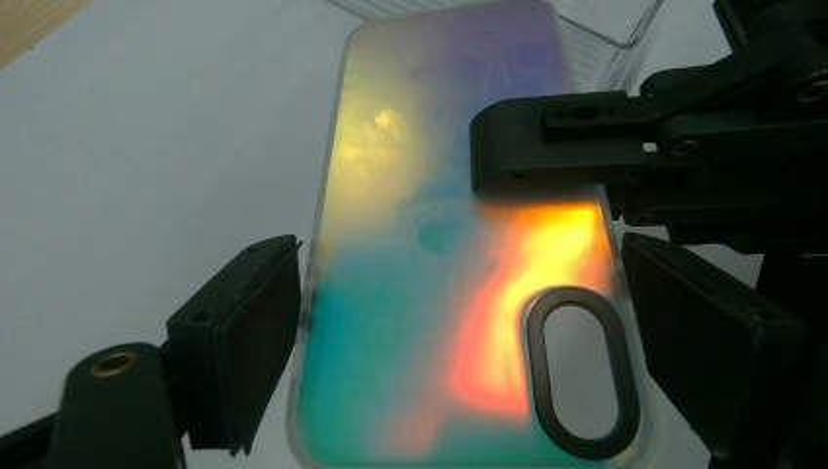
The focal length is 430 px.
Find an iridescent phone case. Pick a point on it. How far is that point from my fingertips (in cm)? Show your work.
Where the fingertips would meet: pixel (450, 262), depth ≈ 11.4 cm
Iridescent phone case: pixel (446, 268), depth ≈ 8.6 cm
Ahead = object depth − fingertip depth = 8.6 − 11.4 = -2.8 cm
Right of the fingertips ≈ -0.3 cm
Down from the fingertips ≈ -0.1 cm
Total distance = √(ahead² + right² + down²) = √((-2.8)² + (-0.3)² + (-0.1)²) = 2.8 cm
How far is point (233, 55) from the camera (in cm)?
30.6
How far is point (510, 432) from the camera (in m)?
0.08
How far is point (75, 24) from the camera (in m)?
0.31
